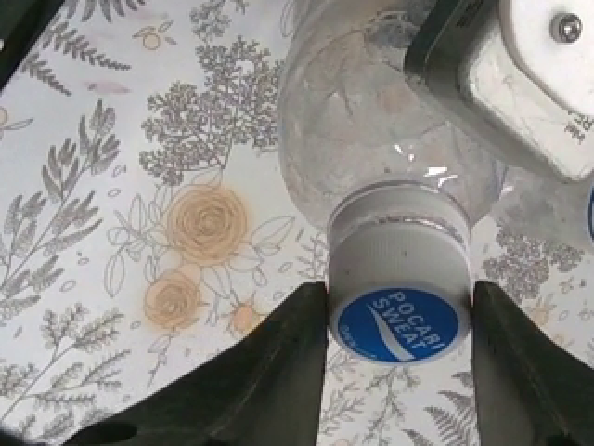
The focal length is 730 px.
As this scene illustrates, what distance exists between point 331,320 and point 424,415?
1.028 ft

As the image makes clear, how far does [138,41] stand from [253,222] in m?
0.102

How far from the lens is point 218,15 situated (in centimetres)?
35.2

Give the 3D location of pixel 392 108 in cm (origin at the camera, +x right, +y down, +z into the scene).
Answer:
(2.1, -2.5, 15.9)

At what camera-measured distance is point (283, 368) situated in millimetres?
100

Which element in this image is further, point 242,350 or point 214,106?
point 214,106

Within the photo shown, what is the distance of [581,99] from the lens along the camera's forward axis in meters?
0.133

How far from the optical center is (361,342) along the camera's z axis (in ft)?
0.491

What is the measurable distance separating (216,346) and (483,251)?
165 millimetres

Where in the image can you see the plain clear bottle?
(359,106)

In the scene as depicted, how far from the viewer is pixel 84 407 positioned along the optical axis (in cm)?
37.0

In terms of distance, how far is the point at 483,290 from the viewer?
134mm

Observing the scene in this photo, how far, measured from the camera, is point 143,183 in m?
0.357

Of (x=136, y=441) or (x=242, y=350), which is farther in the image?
(x=242, y=350)

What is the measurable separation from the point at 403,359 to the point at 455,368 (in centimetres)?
30.4

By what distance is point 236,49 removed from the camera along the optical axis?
14.09 inches

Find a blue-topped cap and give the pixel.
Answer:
[400, 294]

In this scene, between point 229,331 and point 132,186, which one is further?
point 229,331

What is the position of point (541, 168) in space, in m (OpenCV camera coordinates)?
(0.050, -0.011, 0.144)
